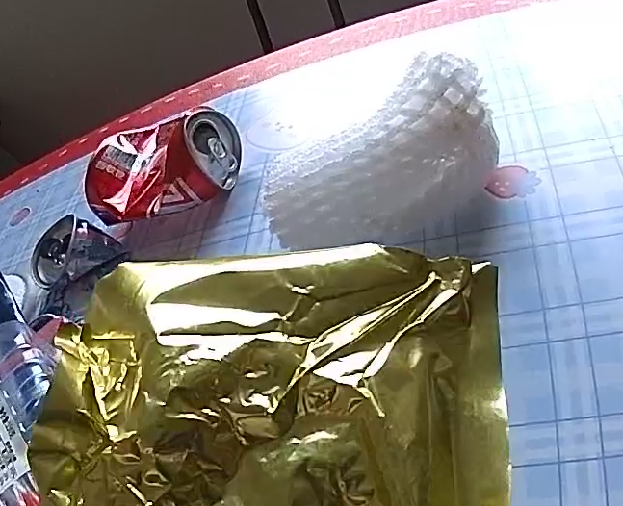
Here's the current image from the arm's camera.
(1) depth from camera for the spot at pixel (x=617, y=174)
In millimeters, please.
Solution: 256mm
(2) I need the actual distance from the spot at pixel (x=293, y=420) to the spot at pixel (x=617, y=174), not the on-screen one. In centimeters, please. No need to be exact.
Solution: 22cm
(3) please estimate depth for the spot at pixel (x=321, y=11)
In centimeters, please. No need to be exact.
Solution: 124cm
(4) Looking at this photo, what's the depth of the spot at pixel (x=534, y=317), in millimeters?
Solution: 226mm
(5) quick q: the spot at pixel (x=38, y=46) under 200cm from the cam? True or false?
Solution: true
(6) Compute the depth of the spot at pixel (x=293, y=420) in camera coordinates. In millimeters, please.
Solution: 110mm
